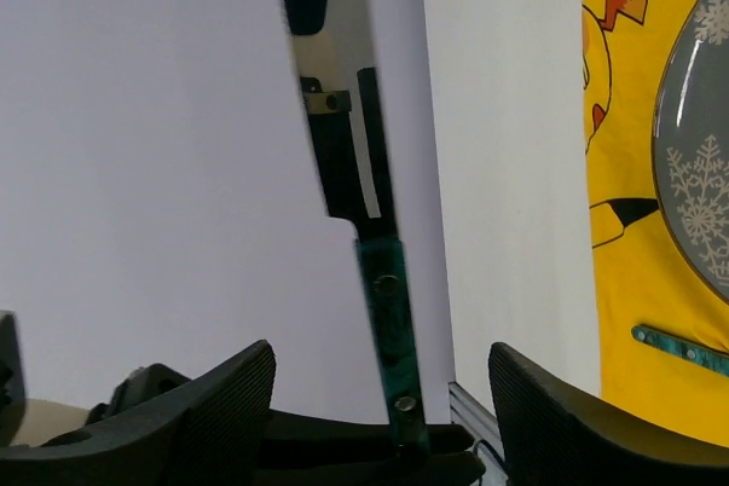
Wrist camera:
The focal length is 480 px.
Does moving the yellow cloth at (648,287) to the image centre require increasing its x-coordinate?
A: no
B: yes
A

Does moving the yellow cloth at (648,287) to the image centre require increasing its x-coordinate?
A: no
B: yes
A

